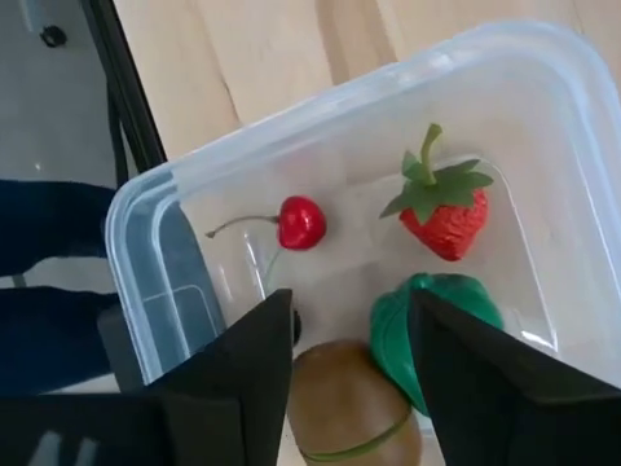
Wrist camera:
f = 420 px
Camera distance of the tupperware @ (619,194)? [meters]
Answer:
0.098 m.
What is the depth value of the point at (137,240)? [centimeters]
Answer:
16.6 cm.
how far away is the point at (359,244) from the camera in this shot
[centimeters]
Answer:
19.5 cm.
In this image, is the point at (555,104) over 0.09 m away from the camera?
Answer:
Yes.
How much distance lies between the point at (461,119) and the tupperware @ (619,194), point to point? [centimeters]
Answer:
8.4 cm.
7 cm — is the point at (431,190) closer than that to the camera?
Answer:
No.
